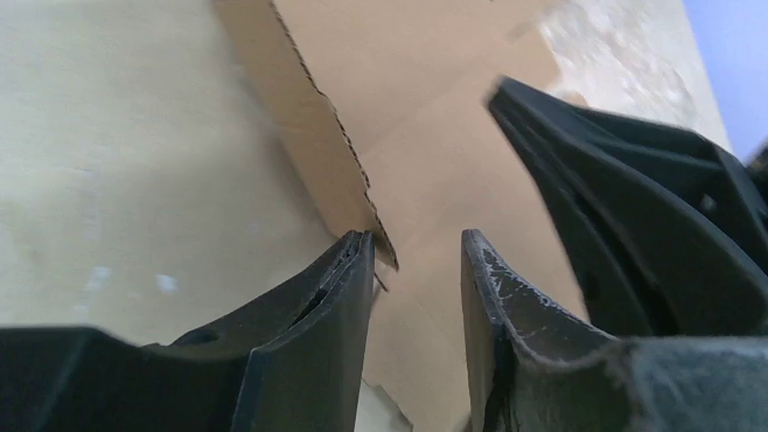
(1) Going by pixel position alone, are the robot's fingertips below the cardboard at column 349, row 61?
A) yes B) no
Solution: A)
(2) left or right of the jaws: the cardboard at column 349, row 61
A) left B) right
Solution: A)
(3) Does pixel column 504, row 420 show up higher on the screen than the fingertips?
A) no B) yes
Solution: A)
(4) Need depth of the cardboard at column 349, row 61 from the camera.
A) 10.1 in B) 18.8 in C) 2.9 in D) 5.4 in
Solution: A)
